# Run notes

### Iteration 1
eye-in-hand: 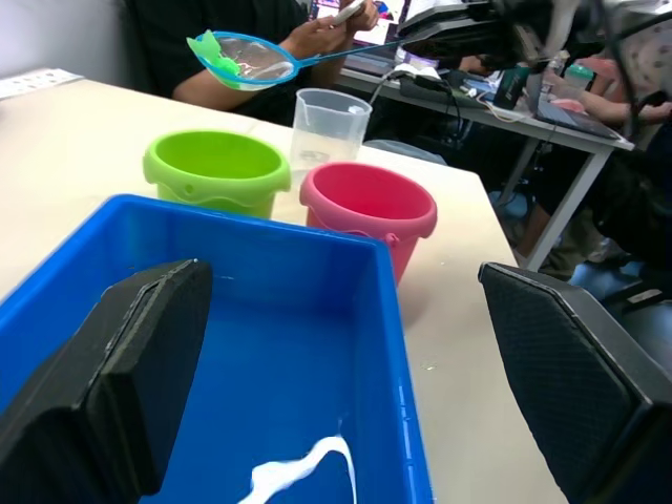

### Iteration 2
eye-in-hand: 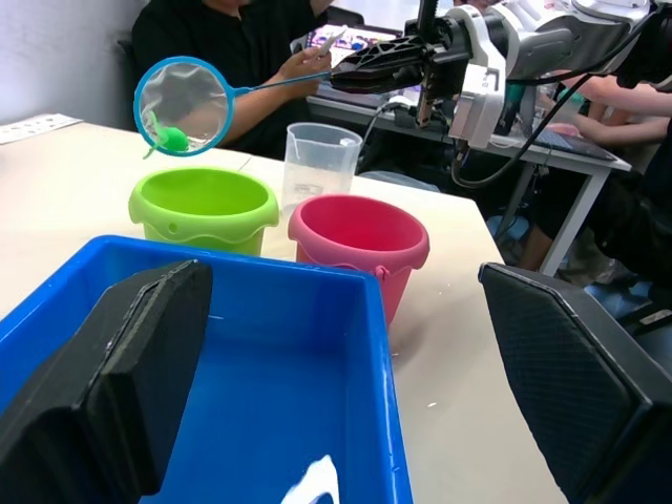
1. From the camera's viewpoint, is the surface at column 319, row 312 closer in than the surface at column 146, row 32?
Yes.
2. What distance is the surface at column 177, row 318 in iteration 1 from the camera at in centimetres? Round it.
It's 8cm away.
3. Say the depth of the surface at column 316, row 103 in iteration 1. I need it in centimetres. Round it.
Approximately 57cm.
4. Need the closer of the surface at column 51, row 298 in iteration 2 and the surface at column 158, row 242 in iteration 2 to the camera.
The nearer one is the surface at column 51, row 298 in iteration 2.
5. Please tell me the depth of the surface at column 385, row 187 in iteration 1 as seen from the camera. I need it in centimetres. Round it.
I'd estimate 41cm.
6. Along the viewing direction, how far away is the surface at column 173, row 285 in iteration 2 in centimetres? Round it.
Looks like 8cm.
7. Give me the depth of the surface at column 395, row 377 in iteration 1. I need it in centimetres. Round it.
I'd say 20cm.
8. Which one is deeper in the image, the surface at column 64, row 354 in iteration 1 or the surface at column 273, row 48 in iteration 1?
The surface at column 273, row 48 in iteration 1 is the more distant one.
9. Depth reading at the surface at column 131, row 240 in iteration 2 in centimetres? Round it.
29cm.
